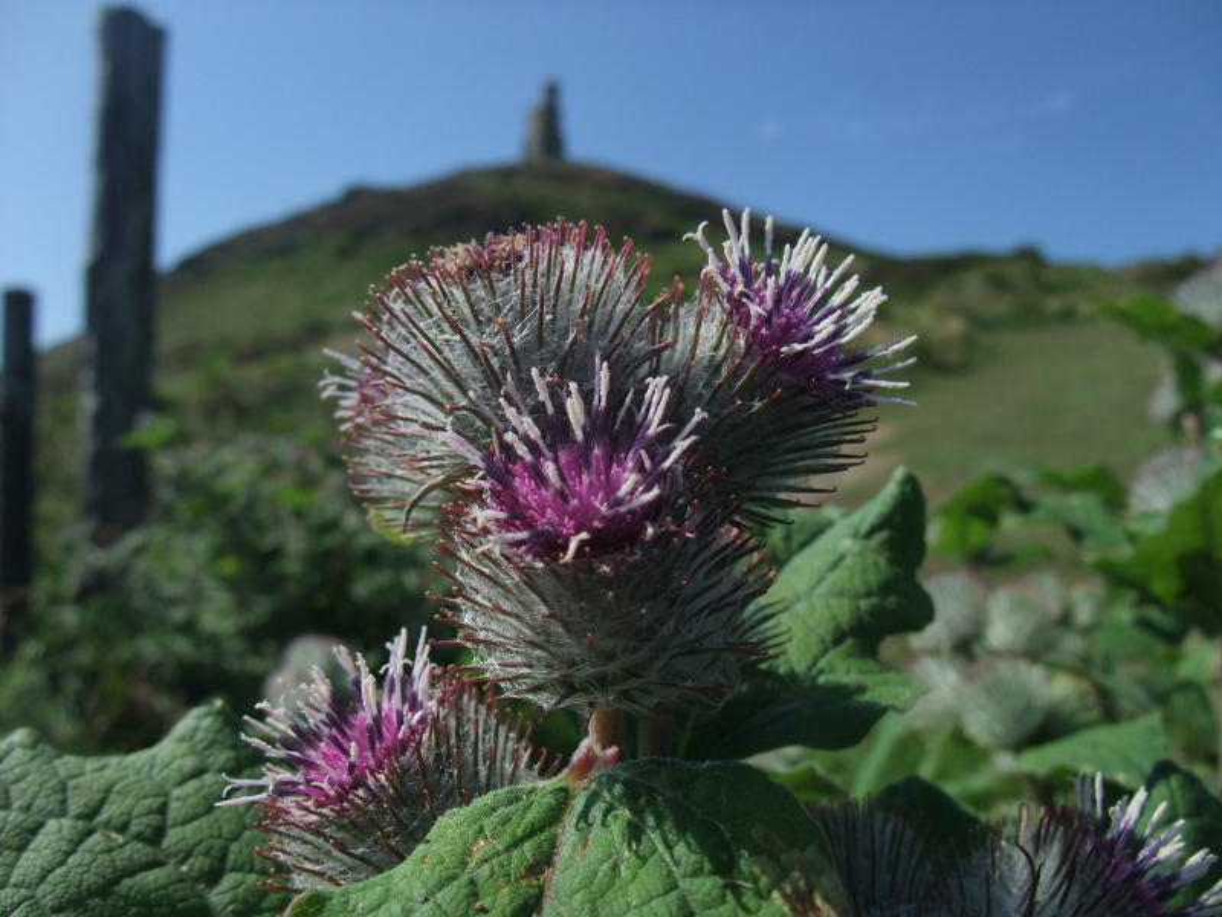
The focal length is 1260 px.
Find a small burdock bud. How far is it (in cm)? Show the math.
Pixel: (376, 766)
Edges: (260, 824), (492, 708)
Size in pixels = sqrt((492 - 260)^2 + (824 - 708)^2) = 259 px
Real size: about 3.0 cm
Depth = focal length * real size / size in pixels = 1260 * 3.0 / 259 = 14.6 cm
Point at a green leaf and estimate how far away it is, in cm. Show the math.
Pixel: (834, 635)
Edges: (743, 757), (920, 488)
Size in pixels = sqrt((920 - 743)^2 + (757 - 488)^2) = 322 px
Real size: about 4.4 cm
Depth = focal length * real size / size in pixels = 1260 * 4.4 / 322 = 17.2 cm
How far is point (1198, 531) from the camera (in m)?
0.252
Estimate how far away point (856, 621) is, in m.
0.171
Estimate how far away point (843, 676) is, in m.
0.165
